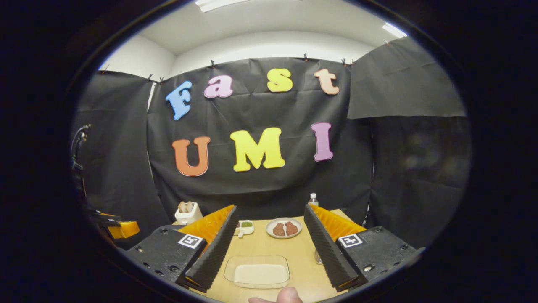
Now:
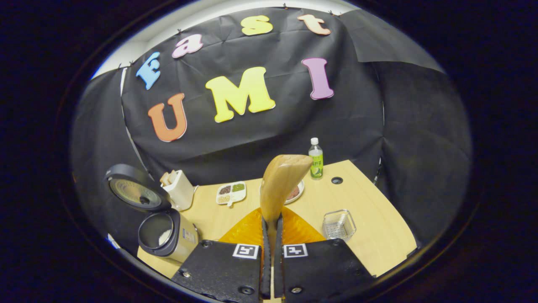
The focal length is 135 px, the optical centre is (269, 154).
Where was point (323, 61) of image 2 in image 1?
[328, 126]
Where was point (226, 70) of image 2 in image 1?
[249, 125]
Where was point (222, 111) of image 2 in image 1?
[240, 162]
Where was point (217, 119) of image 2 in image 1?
[235, 168]
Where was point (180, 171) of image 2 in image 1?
[195, 203]
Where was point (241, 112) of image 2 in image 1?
[256, 166]
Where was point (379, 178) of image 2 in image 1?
[367, 222]
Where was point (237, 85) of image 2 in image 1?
[256, 142]
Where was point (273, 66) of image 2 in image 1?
[288, 128]
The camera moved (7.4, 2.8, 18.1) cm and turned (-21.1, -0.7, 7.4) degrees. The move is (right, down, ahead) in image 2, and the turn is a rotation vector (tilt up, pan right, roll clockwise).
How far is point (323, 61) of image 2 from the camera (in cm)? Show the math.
In image 1: (328, 126)
Lens distortion: too large to triangulate
Estimated depth: about 61.4 cm
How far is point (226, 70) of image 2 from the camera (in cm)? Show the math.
In image 1: (249, 125)
Lens distortion: too large to triangulate
Estimated depth: about 61.8 cm
